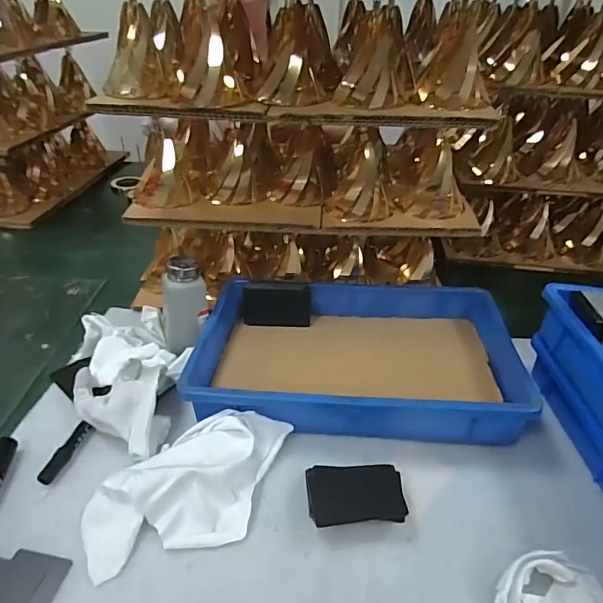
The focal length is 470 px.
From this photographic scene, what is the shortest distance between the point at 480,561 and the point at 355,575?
0.112 metres

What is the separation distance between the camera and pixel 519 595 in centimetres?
36.9

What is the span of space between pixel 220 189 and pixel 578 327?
1.586ft

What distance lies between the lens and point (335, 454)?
0.503 m

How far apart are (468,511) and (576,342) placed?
0.207 meters

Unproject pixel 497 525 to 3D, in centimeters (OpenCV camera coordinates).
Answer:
(18.5, 21.1, 43.3)

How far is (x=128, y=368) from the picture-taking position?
1.802 ft

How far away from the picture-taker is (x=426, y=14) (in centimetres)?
69.7

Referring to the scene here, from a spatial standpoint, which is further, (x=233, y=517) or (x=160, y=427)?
(x=160, y=427)

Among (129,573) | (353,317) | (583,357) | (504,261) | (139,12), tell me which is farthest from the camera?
(504,261)

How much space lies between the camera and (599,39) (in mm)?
660

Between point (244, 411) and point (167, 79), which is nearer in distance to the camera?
point (244, 411)

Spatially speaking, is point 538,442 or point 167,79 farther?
point 167,79

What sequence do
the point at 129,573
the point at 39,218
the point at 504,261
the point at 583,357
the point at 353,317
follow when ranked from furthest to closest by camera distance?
the point at 39,218
the point at 504,261
the point at 353,317
the point at 583,357
the point at 129,573

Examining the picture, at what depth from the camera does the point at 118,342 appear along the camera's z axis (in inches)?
23.06

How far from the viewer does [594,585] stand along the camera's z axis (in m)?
0.370

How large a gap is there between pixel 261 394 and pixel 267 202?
0.299m

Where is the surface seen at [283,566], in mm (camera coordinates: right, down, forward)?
(-16, 230, 401)

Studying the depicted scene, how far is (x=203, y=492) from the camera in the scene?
43.5 centimetres

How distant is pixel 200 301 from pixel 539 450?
432mm

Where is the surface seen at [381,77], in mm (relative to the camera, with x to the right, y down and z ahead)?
(92, -259, 546)

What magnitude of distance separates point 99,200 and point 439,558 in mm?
966

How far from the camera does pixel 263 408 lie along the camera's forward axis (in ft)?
1.611
